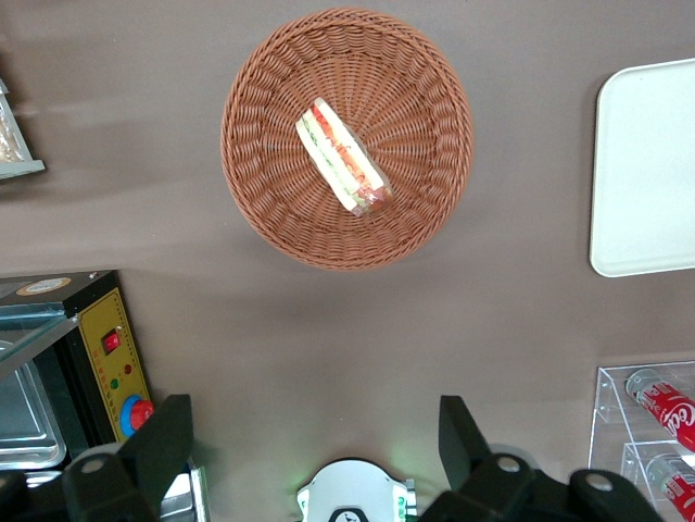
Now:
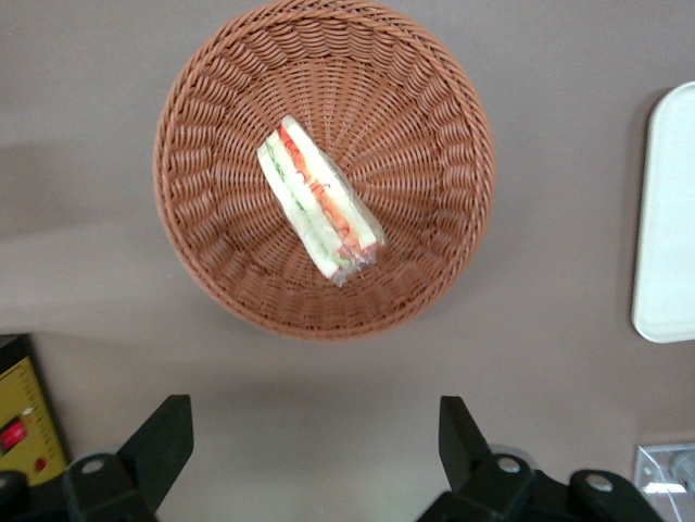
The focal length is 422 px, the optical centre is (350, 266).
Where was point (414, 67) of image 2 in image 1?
[412, 60]
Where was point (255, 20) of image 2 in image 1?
[297, 27]
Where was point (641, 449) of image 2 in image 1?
[601, 370]
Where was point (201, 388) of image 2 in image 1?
[246, 315]
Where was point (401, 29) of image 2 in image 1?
[402, 32]
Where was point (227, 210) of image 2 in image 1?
[271, 170]
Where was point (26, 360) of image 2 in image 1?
[116, 290]
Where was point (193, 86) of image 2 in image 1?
[251, 76]
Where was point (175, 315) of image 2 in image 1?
[229, 255]
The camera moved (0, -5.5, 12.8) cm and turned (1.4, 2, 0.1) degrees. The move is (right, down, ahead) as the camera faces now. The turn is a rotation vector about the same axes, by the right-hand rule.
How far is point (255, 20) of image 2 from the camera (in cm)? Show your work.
Same point in image 1: (297, 27)
Lens distortion: small
Without the rotation = (297, 27) rotated by (-1.4, -2, -0.1) degrees = (282, 39)
Shift in x = 282 − 255 = 27 px
Pixels from centre = 282 − 350 = -68 px
Depth = (focal length × move right − pixels from centre × move ahead) ÷ shift = (422 × 0 − (-68) × 12.8) ÷ 27 = (0 − (-870.4)) ÷ 27 = 870.4 ÷ 27 = 32.2 cm
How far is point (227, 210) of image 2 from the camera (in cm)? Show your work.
Same point in image 1: (271, 170)
Lens distortion: small
Without the rotation = (271, 170) rotated by (-1.4, -2, -0.1) degrees = (256, 180)
Shift in y = 180 − 210 = -30 px
Pixels from centre = 180 − 266 = -86 px
Depth = (focal length × move down − pixels from centre × move ahead) ÷ shift = (422 × (-5.5) − (-86) × 12.8) ÷ (-30) = (-2321 − (-1100.8)) ÷ (-30) = -1220.2 ÷ (-30) = 40.7 cm
